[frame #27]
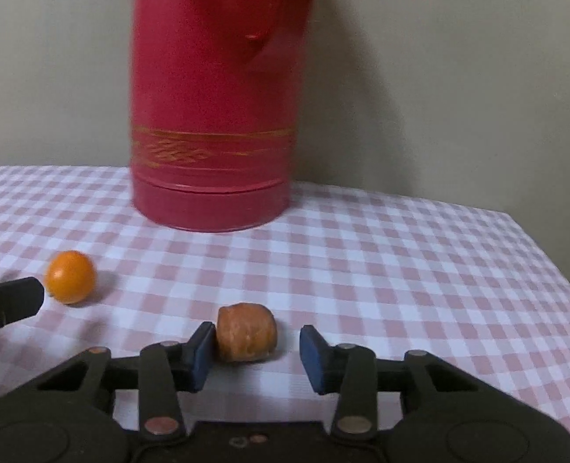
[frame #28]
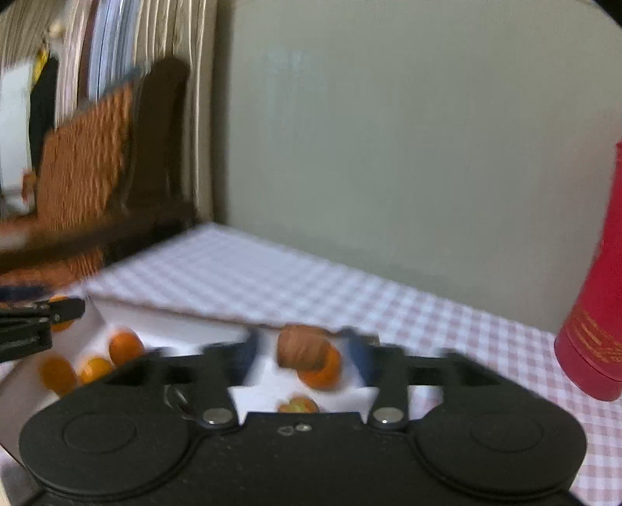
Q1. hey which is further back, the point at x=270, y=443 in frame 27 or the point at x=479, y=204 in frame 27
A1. point at x=479, y=204 in frame 27

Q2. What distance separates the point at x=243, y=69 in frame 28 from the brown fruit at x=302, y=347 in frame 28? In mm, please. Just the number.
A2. 583

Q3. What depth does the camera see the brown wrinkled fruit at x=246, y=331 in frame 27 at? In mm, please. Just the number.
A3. 130

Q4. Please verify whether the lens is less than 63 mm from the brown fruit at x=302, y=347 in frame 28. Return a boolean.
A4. false

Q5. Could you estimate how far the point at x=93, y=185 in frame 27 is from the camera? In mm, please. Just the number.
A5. 299

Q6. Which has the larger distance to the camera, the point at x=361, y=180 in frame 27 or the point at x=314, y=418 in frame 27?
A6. point at x=361, y=180 in frame 27

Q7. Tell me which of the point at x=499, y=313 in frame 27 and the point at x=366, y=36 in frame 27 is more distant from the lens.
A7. point at x=366, y=36 in frame 27

